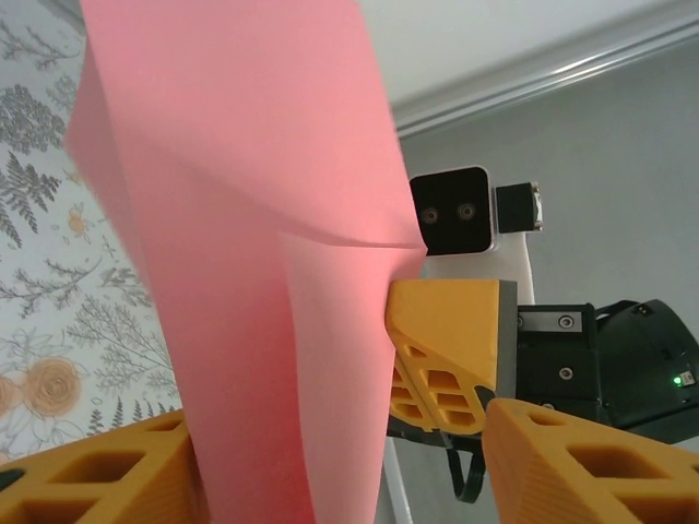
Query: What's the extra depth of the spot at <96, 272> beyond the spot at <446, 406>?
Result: about 21.7 cm
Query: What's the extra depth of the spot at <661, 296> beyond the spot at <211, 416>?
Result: about 54.3 cm
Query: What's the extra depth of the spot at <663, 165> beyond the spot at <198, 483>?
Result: about 56.6 cm
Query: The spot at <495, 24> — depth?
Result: about 59.3 cm
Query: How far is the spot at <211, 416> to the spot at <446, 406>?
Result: about 8.3 cm
